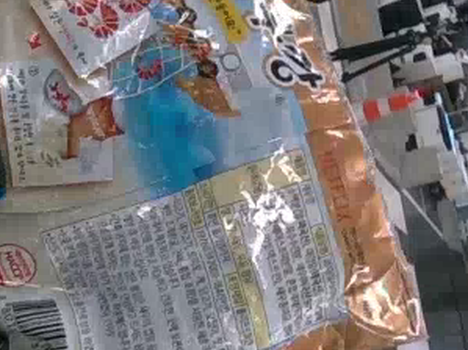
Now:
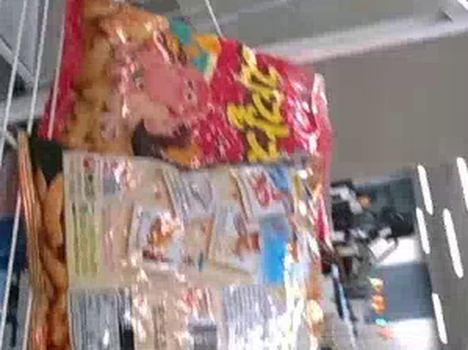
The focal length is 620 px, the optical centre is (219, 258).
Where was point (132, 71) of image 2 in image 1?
out of view
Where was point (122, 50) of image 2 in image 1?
out of view
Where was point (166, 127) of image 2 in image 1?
out of view
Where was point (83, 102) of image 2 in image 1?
out of view
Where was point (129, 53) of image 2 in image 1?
out of view
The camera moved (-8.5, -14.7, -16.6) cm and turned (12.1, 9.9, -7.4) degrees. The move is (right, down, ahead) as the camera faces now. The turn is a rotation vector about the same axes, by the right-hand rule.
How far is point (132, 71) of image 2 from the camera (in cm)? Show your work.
In image 1: out of view, so can't triangulate
Depth ≈ 45.1 cm
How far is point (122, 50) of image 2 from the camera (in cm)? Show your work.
In image 1: out of view, so can't triangulate
Depth ≈ 45.6 cm
